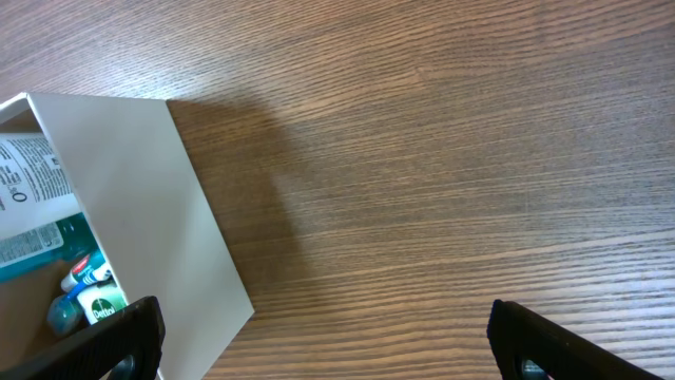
Fingertips to the mouthwash bottle at (61, 241), what's the distance? Answer in inches. Round it. Reply in plain English. Distance is 10 in.
